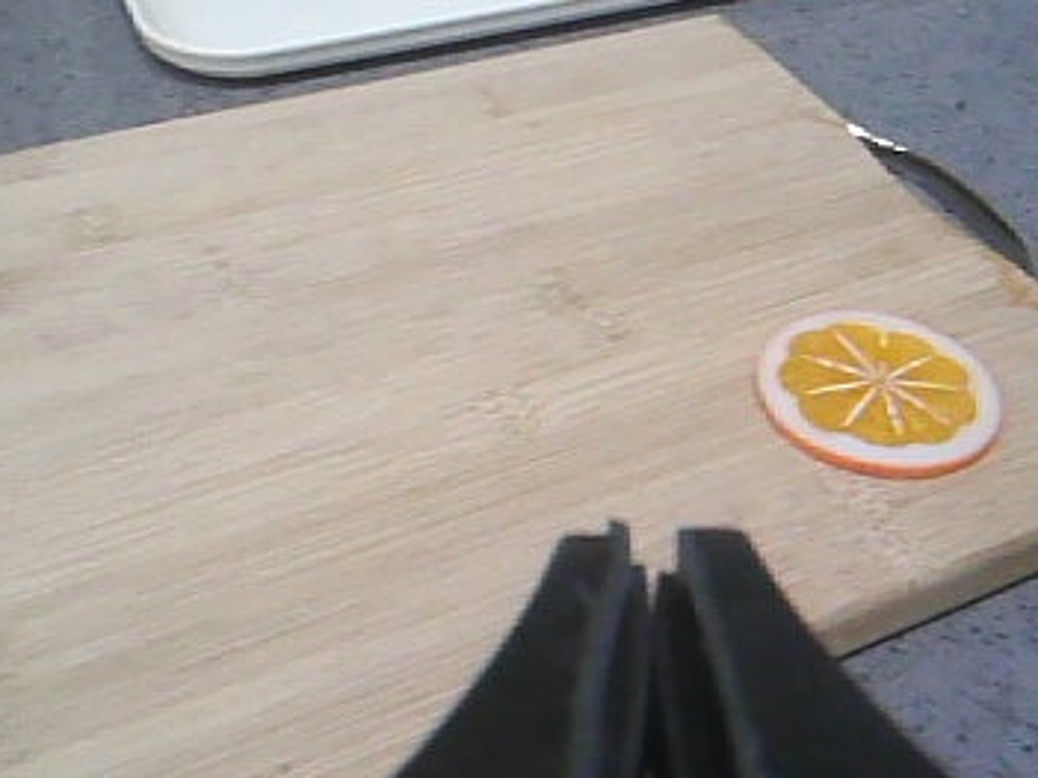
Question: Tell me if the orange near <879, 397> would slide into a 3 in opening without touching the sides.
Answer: yes

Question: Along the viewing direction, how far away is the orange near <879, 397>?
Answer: roughly 13.5 in

